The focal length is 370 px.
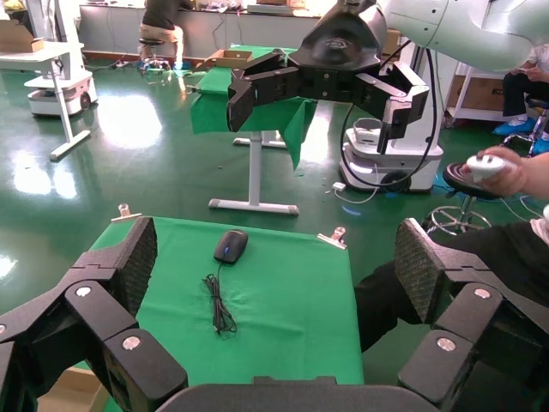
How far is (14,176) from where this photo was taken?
2.529 m

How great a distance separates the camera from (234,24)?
16.026 ft

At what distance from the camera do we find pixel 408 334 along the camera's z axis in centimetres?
163.2

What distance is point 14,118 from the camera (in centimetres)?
333.5

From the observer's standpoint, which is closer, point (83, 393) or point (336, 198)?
point (83, 393)

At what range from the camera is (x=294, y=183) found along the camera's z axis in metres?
2.668

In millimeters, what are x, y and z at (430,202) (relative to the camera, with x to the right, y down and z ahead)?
(1063, -26, 2618)

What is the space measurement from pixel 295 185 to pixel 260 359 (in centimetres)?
207.9

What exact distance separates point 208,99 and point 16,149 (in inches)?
81.56

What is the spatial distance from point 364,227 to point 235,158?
1.206m

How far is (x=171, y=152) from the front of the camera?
2.989 meters

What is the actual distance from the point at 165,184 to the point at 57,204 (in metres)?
0.694

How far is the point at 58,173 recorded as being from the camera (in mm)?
2600

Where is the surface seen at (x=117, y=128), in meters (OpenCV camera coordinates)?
(-1.413, -0.700, 3.288)

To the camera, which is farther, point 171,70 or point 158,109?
point 171,70

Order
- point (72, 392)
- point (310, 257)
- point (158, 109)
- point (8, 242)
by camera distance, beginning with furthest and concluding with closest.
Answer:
1. point (158, 109)
2. point (8, 242)
3. point (310, 257)
4. point (72, 392)

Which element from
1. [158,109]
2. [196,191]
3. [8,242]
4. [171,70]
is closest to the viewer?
[8,242]

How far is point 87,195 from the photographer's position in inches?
94.58

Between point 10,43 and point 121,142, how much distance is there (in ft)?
3.273

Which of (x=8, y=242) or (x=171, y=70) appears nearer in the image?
(x=8, y=242)

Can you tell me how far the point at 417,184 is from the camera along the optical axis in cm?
266.8

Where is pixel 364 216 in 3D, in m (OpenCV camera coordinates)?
(0.570, 0.069, 2.407)

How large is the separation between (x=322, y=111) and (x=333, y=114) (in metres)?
0.124
